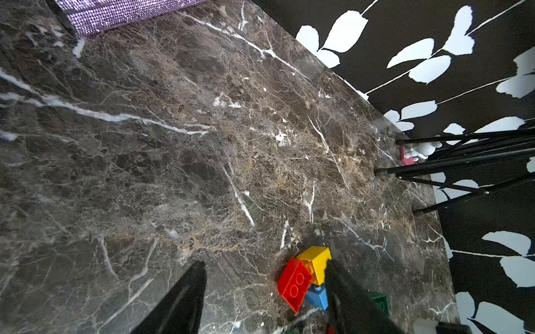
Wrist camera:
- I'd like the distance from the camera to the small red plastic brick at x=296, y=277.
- Somewhere near 24.5 cm.
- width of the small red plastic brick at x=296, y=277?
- Approximately 3.9 cm.
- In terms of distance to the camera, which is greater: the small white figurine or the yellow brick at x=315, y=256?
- The small white figurine is further away.
